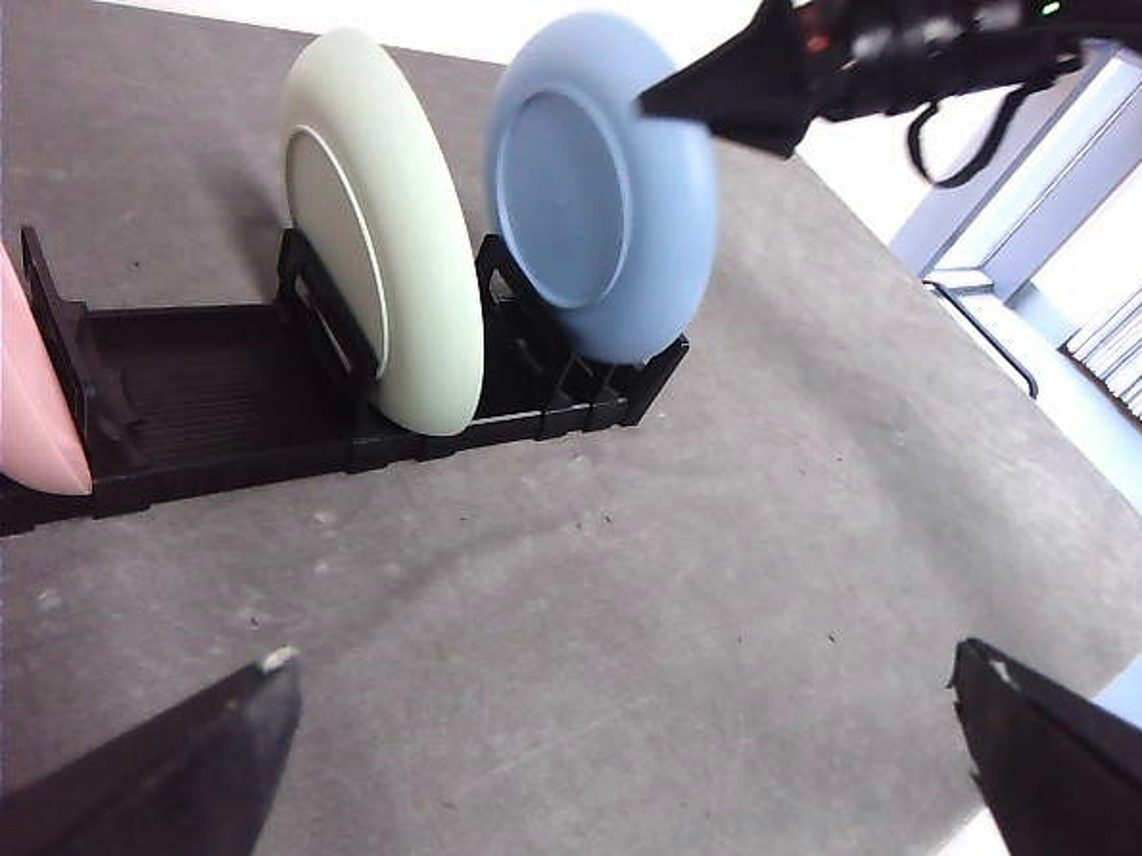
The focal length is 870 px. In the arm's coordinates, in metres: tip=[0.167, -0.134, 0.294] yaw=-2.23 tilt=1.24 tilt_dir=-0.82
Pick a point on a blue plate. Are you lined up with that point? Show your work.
Blue plate: pixel (603, 190)
Where the gripper would land if lowered vertically: below the picture
Offset right in the picture ≈ 0.023 m
Offset up in the picture ≈ 0.353 m
Picture right, in the arm's axes = (cos(yaw), sin(yaw)) = (cos(-2.23), sin(-2.23)) = (-0.612, -0.790)
Picture up, in the arm's axes = (-sin(yaw), cos(yaw)) = (0.790, -0.612)
Move = offset right * picture right + offset up * picture up = 0.023 * (-0.612, -0.790) + 0.353 * (0.790, -0.612) = (0.265, -0.234) m
New position = tip + move = (0.167, -0.134) + (0.265, -0.234) = (0.432, -0.368) m
Length of the move = sqrt(0.265^2 + (-0.234)^2) = 0.354 m
Lined up (within 0.02 m)? 0.354 >= 0.02, so no
